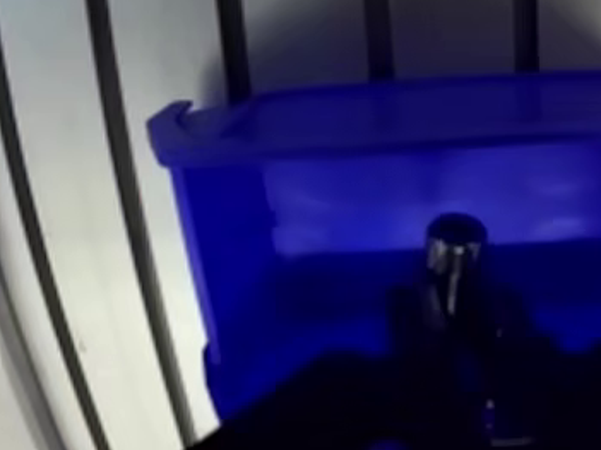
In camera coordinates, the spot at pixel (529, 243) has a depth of 232 mm.
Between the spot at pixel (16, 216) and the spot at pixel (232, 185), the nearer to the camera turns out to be the spot at pixel (232, 185).
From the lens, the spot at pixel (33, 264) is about 271 mm away.
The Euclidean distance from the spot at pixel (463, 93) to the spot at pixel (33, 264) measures 193 mm.
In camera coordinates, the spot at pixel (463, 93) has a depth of 189 mm.
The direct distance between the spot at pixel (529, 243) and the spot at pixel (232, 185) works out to 110 mm.
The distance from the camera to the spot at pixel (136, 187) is 253 mm.
